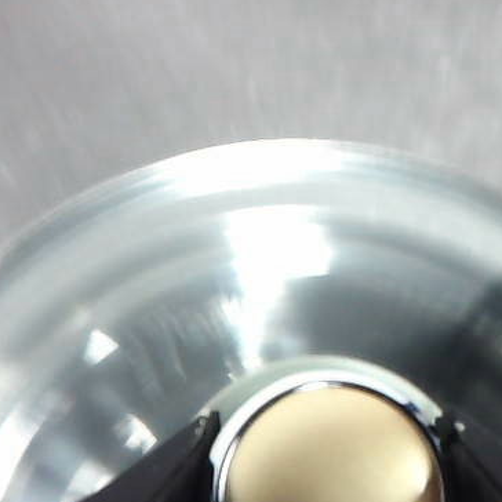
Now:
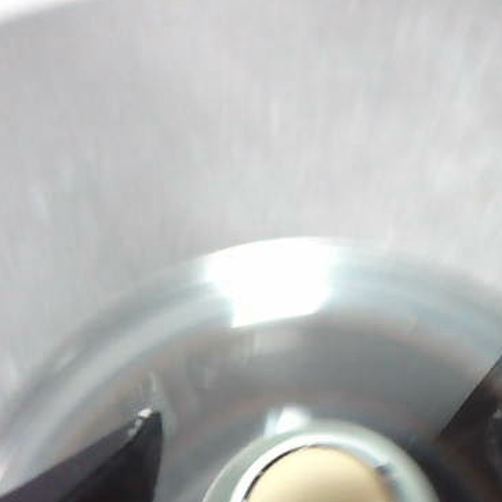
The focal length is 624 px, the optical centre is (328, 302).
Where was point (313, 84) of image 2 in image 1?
[289, 59]
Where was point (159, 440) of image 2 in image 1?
on the gripper
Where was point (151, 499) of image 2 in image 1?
on the gripper
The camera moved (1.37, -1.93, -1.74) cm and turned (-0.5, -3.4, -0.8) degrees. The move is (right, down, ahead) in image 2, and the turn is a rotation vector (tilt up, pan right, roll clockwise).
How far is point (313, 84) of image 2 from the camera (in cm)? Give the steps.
In image 1: (289, 59)
Lens distortion: small
With the camera's turn undone = (289, 59) rotated by (0.5, 3.4, 0.8) degrees = (329, 53)
Shift in y = 53 - 84 = -31 px
Pixels from centre = 53 - 302 = -249 px
Depth = (focal length * move down - pixels from centre * move ahead) / shift = (624 * (-1.93) - (-249) * (-1.74)) / (-31) = (-1204.32 - 433.26) / (-31) = -1637.58 / (-31) = 52.8 cm
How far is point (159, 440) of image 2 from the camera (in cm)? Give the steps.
In image 1: it moves with the camera, so can't triangulate
Estimated depth ~ 12.6 cm
